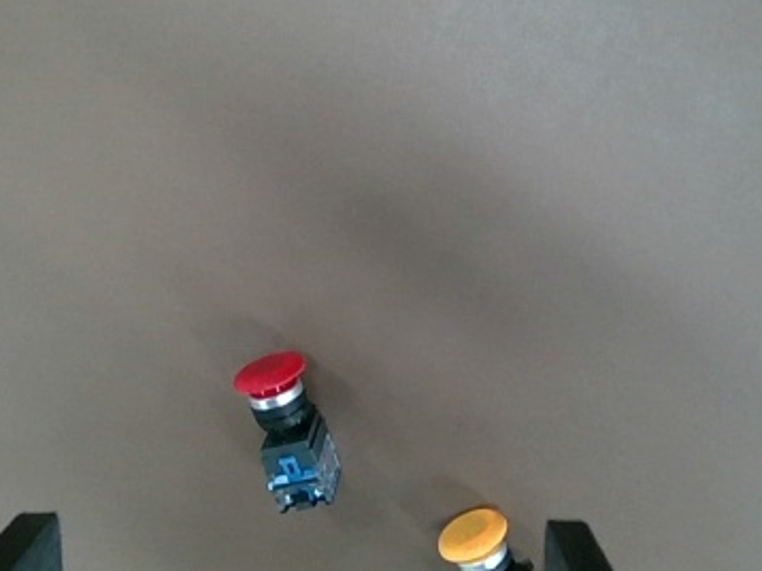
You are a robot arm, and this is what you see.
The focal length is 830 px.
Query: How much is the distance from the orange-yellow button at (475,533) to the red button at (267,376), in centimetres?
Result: 13.7 centimetres.
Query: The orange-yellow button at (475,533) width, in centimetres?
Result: 3.7 centimetres.
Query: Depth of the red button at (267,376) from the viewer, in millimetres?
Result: 420 millimetres.
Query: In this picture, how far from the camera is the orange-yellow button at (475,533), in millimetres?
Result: 429 millimetres.
